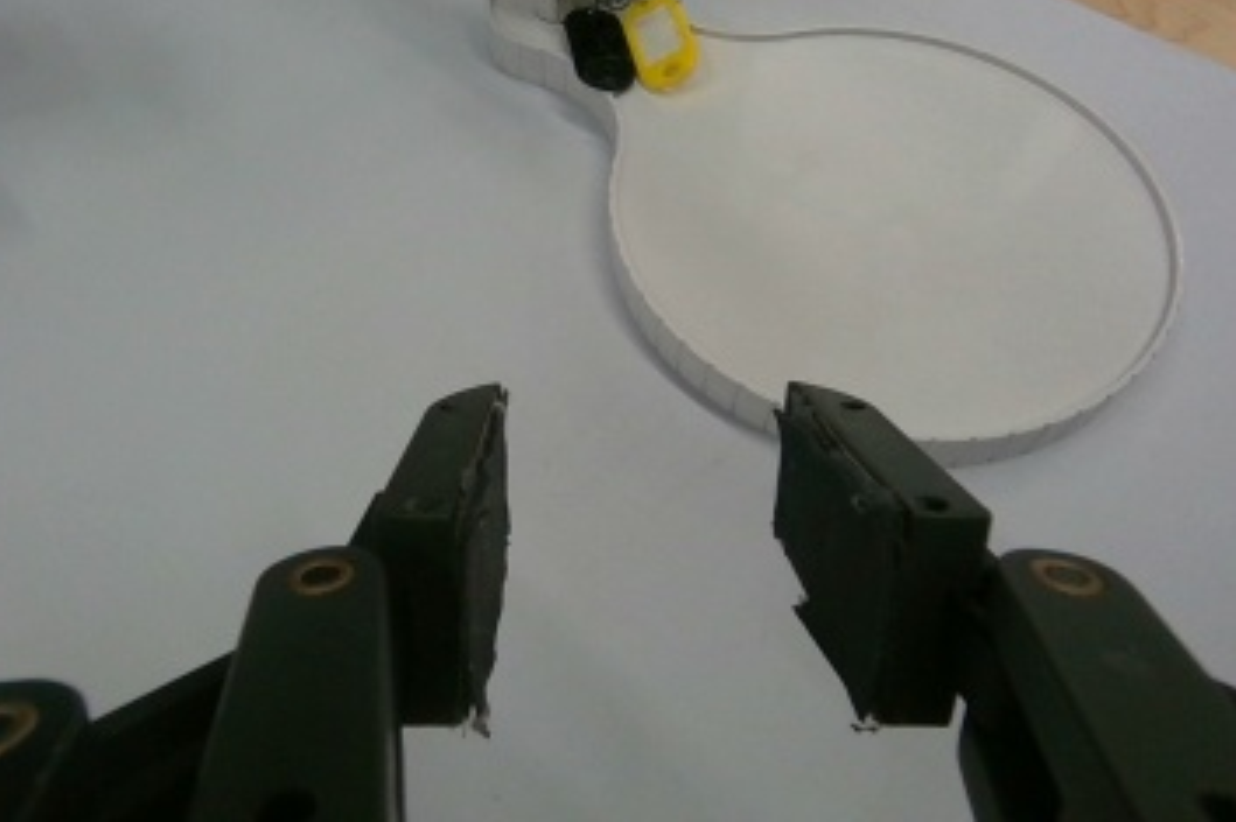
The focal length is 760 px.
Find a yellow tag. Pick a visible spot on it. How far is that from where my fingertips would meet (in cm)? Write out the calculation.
Where the fingertips would meet: pixel (640, 446), depth ≈ 11.2 cm
Yellow tag: pixel (656, 22), depth ≈ 26.8 cm
Ahead = object depth - fingertip depth = 26.8 - 11.2 = 15.6 cm
Right of the fingertips ≈ 1.8 cm
Down from the fingertips ≈ -14.0 cm
Distance = √(ahead² + right² + down²) = √(15.6² + 1.8² + (-14.0)²) = 21.0 cm
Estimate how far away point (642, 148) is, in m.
0.250
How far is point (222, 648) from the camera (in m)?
0.186
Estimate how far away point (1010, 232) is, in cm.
22.8
